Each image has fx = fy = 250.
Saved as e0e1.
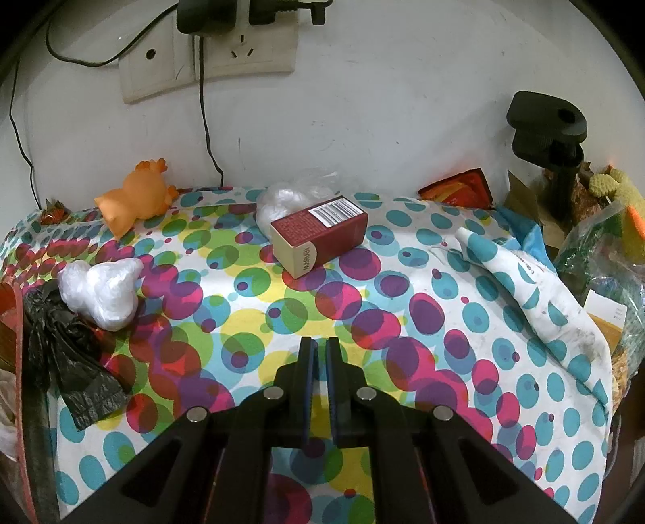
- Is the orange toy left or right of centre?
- left
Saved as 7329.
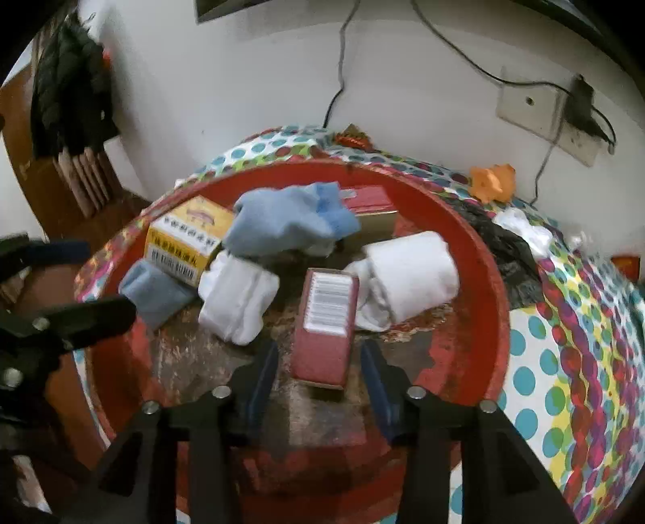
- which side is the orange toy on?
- right
